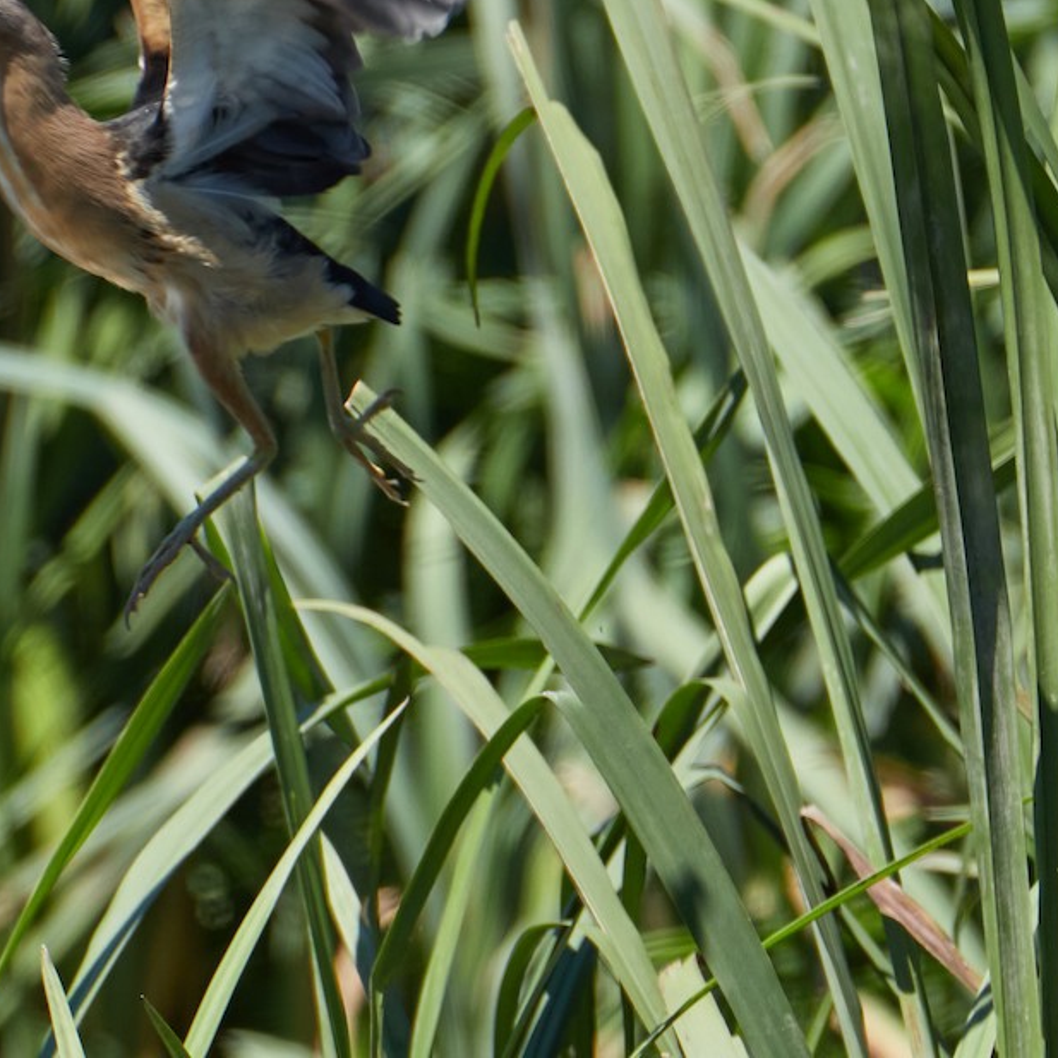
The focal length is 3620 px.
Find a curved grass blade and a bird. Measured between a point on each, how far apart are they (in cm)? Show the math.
Curved grass blade: pixel (484, 198), depth ≈ 126.4 cm
Bird: pixel (222, 86), depth ≈ 142.3 cm
Gap across the image ≈ 10.2 cm
Depth gap = 142.3 − 126.4 = 15.9 cm
Straight-line distance = √(gap across the image² + depth gap²) = √(10.2² + 15.9²) = 18.9 cm
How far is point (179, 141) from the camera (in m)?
1.453
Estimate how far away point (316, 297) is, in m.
1.435
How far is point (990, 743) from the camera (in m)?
1.084
